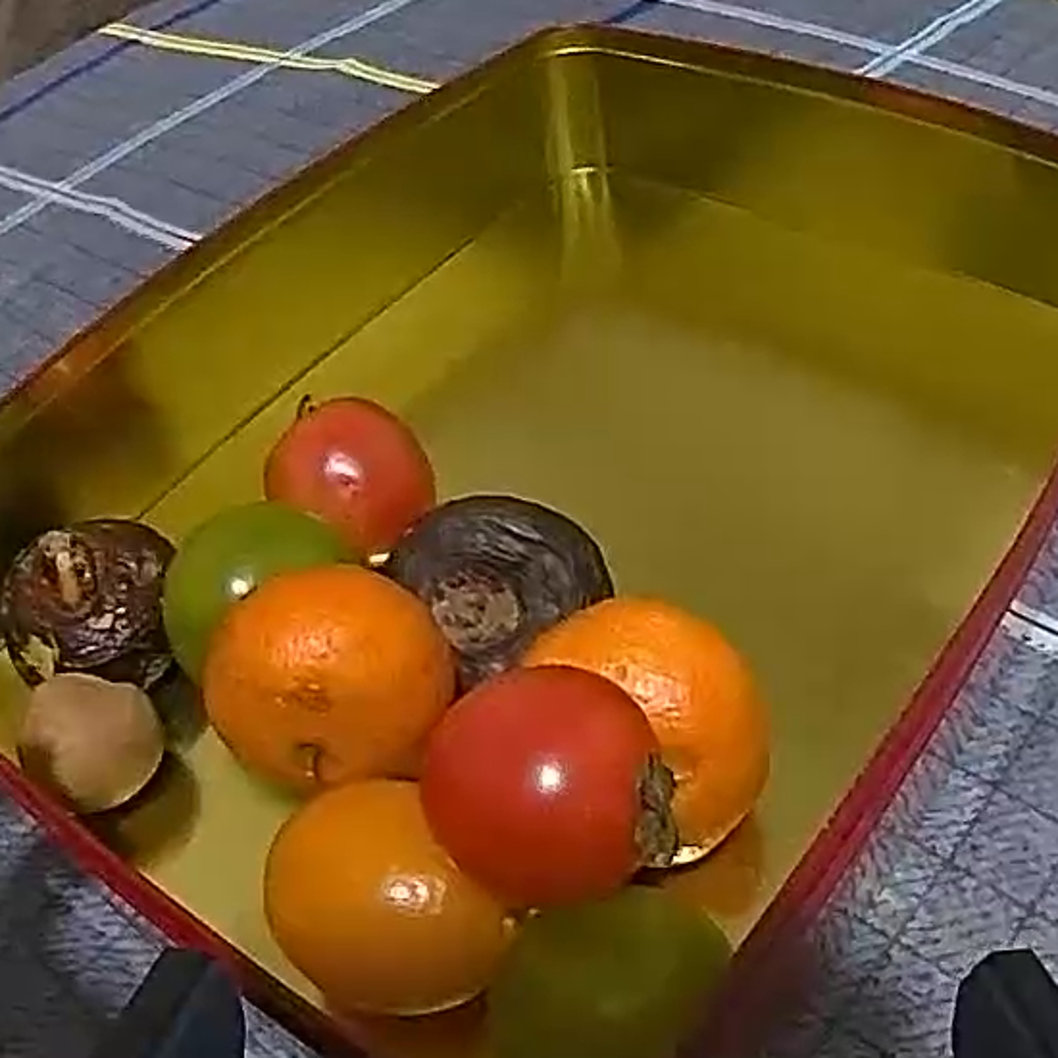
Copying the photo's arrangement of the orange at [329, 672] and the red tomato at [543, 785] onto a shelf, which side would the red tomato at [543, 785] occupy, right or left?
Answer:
Right.
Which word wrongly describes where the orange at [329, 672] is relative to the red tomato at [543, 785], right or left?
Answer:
Right.
